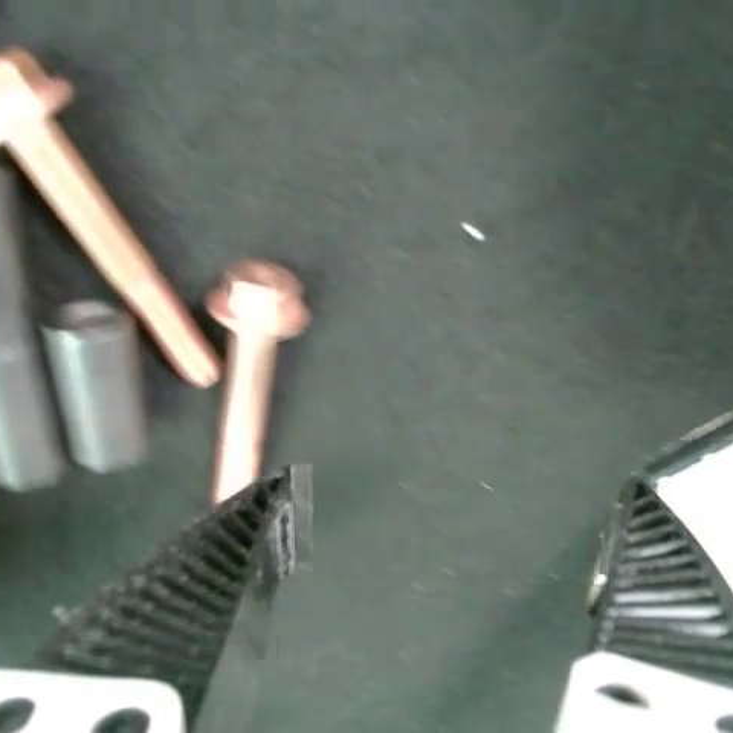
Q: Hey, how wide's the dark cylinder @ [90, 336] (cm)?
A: 2.1 centimeters wide.
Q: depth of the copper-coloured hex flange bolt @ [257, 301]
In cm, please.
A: It's about 16.3 centimeters away.
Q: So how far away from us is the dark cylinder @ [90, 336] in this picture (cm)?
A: It's about 16.7 centimeters away.
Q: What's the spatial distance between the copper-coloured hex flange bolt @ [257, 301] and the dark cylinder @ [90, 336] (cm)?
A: I'd say 4.2 centimeters.
